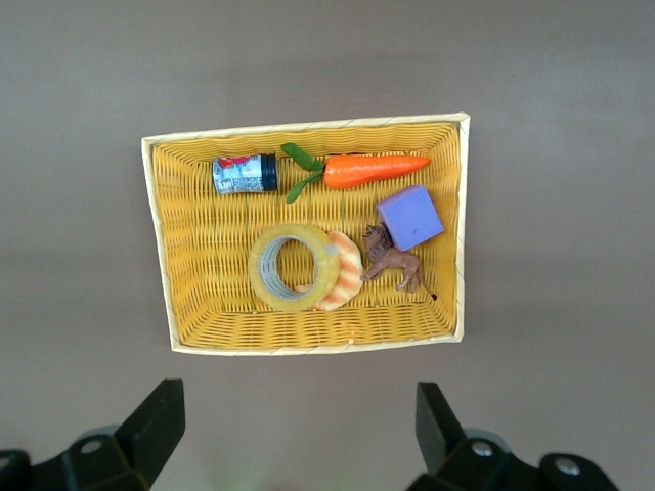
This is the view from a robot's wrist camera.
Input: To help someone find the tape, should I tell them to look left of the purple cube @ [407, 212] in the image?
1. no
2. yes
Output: 2
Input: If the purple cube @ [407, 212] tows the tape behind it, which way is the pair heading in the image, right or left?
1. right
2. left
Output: 1
